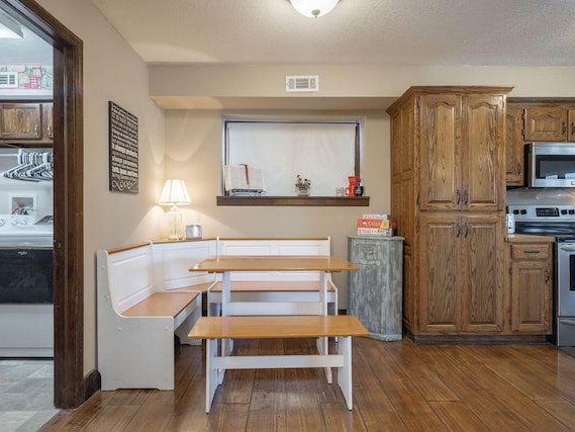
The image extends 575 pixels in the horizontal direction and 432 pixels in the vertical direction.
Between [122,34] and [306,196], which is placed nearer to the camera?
[122,34]

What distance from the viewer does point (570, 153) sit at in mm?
3352

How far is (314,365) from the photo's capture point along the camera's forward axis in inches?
83.9

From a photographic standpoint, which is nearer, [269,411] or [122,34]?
[269,411]

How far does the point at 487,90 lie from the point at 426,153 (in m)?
0.77

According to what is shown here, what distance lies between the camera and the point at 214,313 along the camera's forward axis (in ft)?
9.95

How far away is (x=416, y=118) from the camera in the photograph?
308 cm

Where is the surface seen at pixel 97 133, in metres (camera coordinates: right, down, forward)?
(-1.30, -0.57, 2.34)

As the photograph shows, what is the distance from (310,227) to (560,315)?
242 centimetres

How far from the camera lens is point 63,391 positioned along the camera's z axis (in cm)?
205

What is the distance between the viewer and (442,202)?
3.07 metres

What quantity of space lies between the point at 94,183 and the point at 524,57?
381 centimetres

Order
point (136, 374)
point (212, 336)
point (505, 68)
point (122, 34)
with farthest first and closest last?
point (505, 68) → point (122, 34) → point (136, 374) → point (212, 336)

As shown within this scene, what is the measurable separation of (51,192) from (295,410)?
2.92 m

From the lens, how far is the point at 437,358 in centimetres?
280

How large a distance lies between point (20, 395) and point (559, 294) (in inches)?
169

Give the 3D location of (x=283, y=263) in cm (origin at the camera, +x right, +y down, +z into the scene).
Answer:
(-3, 35, 253)

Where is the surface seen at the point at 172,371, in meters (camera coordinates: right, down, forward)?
(-0.77, 1.03, 2.27)

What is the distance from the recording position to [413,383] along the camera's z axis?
2374 mm

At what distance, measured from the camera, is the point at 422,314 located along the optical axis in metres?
3.06

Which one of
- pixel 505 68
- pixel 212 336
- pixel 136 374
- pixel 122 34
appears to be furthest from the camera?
pixel 505 68

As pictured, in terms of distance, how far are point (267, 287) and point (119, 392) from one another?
136 centimetres

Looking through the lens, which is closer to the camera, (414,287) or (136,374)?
(136,374)
